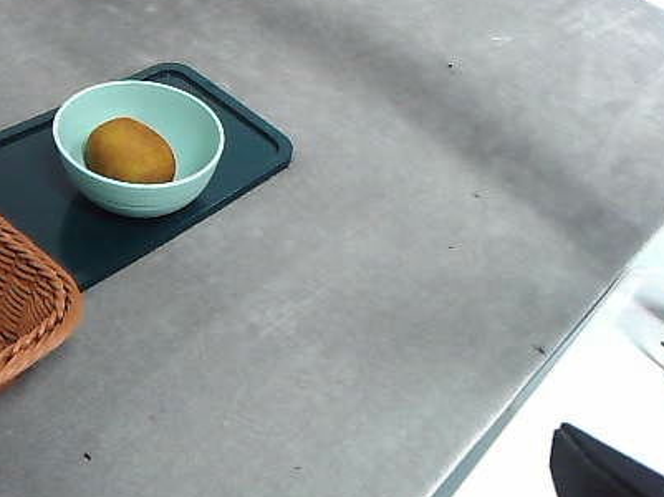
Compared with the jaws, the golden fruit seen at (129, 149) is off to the left.
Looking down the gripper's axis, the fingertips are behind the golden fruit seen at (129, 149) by 42.6 centimetres.
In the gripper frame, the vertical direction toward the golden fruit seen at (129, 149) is down.
